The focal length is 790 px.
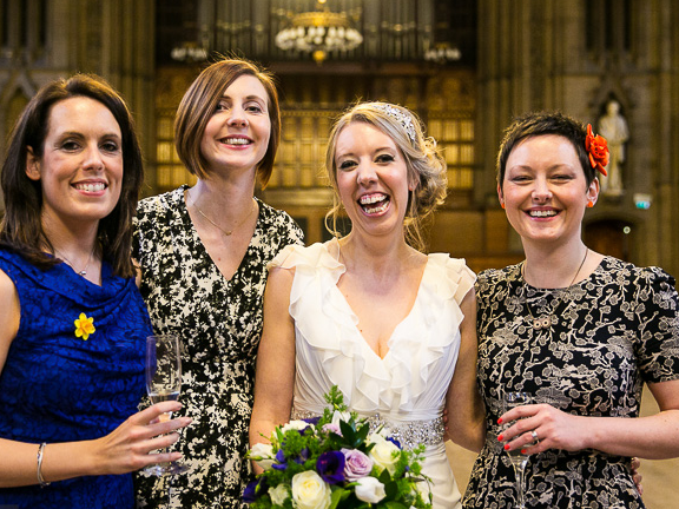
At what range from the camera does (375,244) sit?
2.45 metres

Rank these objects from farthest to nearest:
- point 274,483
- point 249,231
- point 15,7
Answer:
1. point 15,7
2. point 249,231
3. point 274,483

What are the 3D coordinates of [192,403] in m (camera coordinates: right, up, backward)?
(-0.44, -0.44, -2.34)

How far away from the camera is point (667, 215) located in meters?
18.2

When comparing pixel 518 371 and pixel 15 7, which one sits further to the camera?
pixel 15 7

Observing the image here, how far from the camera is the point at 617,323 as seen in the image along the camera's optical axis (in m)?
2.23

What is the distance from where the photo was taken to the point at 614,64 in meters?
18.6

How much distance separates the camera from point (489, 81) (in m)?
18.9

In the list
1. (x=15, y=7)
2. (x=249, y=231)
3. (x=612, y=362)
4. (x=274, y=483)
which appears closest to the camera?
(x=274, y=483)

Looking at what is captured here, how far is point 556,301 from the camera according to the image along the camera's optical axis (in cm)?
230

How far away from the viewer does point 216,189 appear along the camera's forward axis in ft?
8.32

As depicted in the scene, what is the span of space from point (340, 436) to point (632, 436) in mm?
841

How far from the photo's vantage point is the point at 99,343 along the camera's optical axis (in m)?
1.93

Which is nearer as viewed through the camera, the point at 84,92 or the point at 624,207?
the point at 84,92

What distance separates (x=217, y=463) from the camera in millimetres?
2345

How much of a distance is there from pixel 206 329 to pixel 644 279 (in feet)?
4.22

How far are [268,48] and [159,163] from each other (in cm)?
394

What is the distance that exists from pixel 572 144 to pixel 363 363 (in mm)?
884

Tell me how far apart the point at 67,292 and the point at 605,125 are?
17.9 metres

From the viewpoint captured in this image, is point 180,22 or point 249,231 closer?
point 249,231

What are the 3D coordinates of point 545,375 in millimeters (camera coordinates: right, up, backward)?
(572, -336, -2207)

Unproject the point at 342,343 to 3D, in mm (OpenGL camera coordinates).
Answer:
(8, -261, -2317)

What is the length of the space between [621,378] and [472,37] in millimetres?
18755
